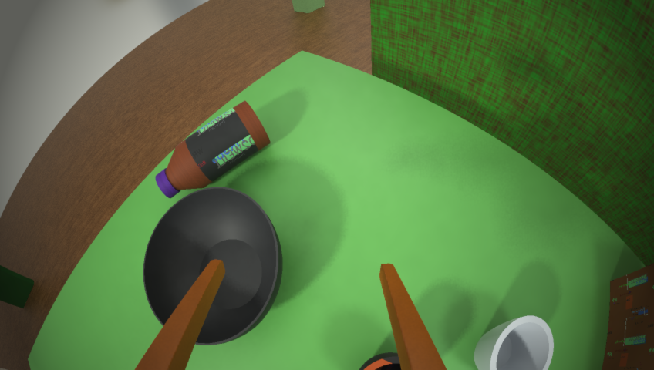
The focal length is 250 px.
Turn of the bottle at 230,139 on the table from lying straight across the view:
36°
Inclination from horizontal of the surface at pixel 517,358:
75°
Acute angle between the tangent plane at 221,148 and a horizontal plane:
56°
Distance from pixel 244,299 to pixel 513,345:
0.23 m
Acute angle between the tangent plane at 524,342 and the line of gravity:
13°
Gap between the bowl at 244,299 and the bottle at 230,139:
0.03 m
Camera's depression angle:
59°
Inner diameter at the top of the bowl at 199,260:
0.12 m
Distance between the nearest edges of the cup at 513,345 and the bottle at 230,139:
0.26 m
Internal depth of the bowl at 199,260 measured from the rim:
0.05 m
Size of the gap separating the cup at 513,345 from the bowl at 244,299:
0.15 m
